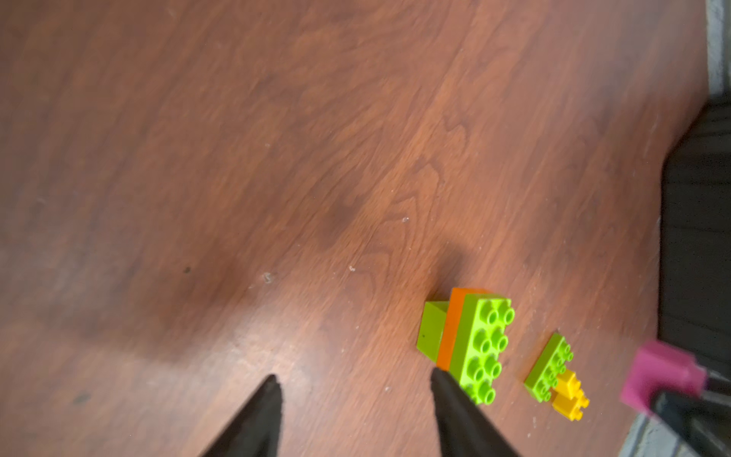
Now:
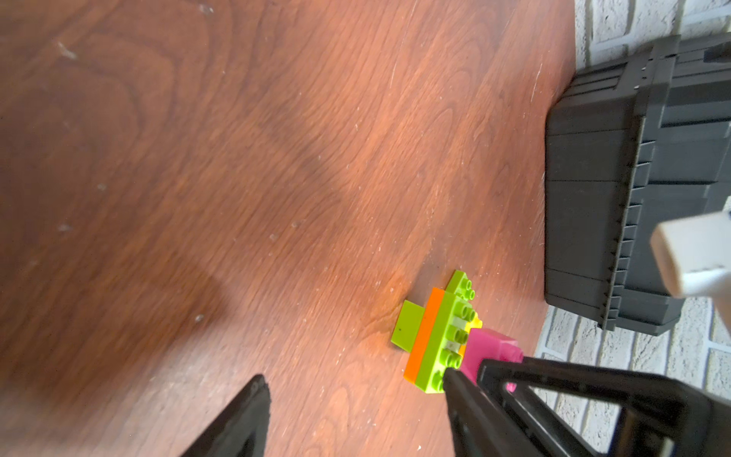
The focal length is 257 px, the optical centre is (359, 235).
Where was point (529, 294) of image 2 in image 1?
[636, 342]
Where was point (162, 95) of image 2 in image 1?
[384, 270]
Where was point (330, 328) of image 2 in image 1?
hidden
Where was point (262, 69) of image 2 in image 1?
[429, 235]
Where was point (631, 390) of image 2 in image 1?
moved
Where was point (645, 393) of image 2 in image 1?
moved
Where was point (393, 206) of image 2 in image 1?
[503, 294]
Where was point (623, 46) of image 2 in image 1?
out of view
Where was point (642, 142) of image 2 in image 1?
out of view
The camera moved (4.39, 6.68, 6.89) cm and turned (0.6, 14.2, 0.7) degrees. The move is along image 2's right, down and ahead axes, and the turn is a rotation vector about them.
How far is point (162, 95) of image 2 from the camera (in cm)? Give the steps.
Same point in image 1: (384, 270)
Lens distortion: small, but non-square pixels can throw off triangulation
Depth by eye ≈ 8.8 cm
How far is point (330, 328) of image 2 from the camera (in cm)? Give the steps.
Same point in image 1: hidden, so can't triangulate
Depth by eye ≈ 15.3 cm
